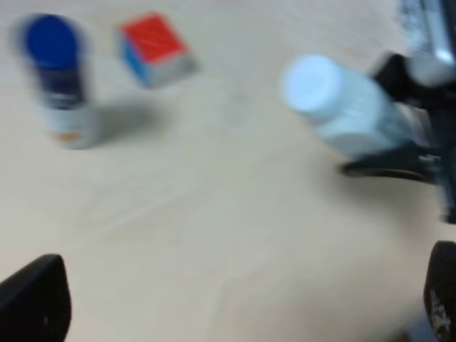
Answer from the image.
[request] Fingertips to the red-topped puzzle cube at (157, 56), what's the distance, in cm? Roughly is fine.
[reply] 39 centimetres.
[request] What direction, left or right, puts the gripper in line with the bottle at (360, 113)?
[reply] Should be right.
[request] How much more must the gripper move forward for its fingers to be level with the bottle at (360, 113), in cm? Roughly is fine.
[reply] Around 21 centimetres to go.
